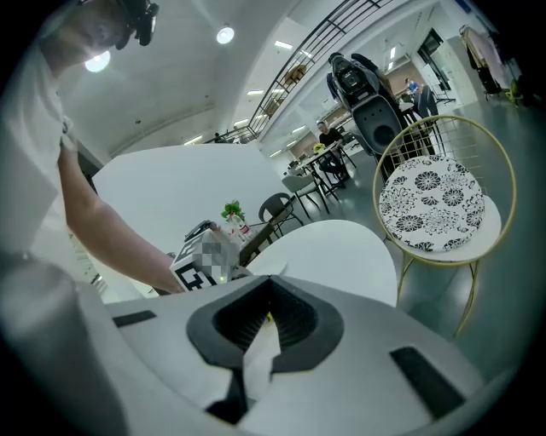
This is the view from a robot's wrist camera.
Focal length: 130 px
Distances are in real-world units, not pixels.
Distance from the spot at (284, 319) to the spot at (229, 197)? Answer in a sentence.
distance from the spot at (229, 197) to the spot at (284, 319) is roughly 2960 millimetres
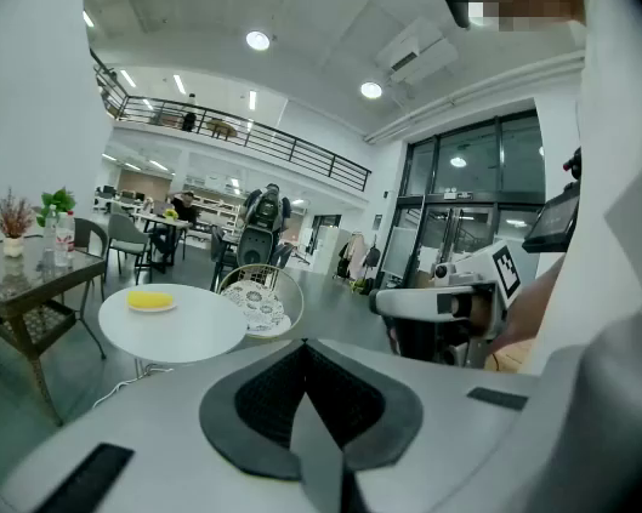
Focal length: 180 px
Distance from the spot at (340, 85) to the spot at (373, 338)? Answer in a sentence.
distance from the spot at (373, 338) to the spot at (340, 85) is roughly 5872 millimetres
